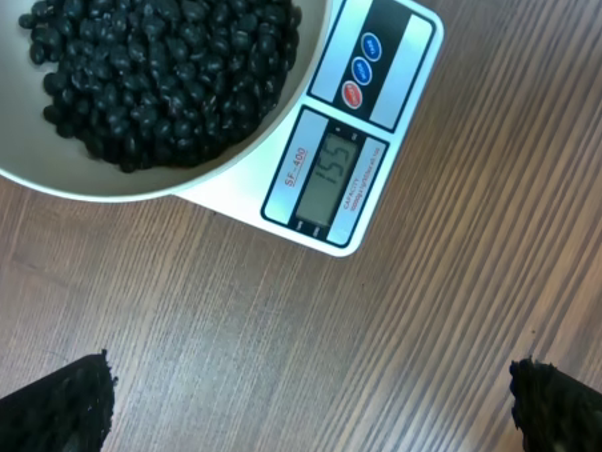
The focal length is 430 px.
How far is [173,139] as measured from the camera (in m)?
0.211

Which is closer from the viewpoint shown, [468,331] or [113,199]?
[113,199]

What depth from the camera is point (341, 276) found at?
275 mm

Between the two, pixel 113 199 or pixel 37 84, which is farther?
pixel 37 84

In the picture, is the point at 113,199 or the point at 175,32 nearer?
the point at 113,199

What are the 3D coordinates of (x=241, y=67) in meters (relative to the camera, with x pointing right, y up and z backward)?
(-0.027, 0.074, -0.203)

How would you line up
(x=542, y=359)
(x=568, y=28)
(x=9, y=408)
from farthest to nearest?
(x=542, y=359), (x=568, y=28), (x=9, y=408)

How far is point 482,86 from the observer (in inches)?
10.35

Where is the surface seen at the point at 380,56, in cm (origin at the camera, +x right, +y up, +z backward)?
(4.5, 9.7, -24.5)

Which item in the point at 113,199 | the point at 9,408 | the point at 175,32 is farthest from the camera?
the point at 175,32

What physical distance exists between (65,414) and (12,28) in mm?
206

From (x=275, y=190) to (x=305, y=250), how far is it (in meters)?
0.046

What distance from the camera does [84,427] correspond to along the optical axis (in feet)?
0.286

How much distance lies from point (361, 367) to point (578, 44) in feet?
0.811

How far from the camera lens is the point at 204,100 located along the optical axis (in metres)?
0.204

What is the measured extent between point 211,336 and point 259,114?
0.483 feet

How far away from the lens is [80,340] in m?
0.278

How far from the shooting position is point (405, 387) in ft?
0.930

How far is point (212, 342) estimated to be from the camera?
0.279 meters

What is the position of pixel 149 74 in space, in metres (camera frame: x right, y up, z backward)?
(-0.071, 0.072, -0.207)

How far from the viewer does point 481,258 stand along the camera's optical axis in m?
0.275

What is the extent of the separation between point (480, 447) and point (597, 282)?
13.8 cm

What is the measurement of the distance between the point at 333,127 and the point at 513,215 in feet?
0.428
